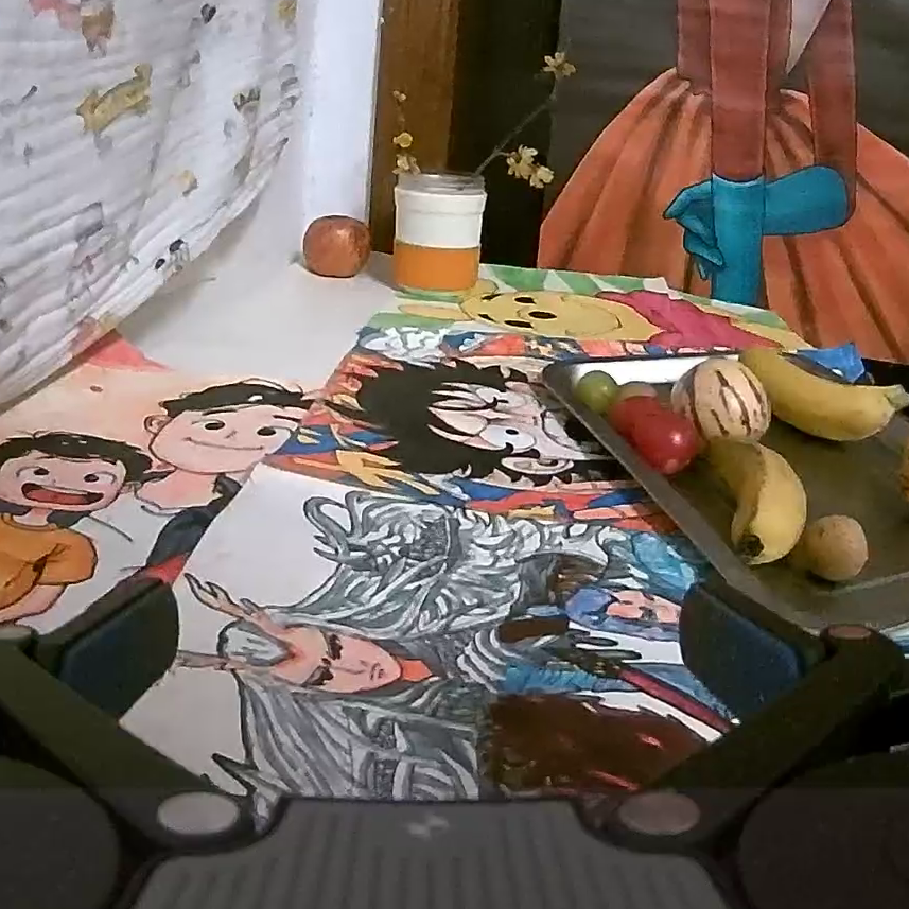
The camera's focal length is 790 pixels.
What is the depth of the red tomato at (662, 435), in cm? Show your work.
Real size ≈ 3.4 cm
Endpoints: (641, 414), (690, 463)
Size in pixels = √((690 - 641)² + (463 - 414)²) = 69 px
Depth = focal length × real size / size in pixels = 790 × 3.4 / 69 = 38.9 cm
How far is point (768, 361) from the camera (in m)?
0.457
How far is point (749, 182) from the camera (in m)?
0.932
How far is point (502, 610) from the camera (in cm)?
25.5
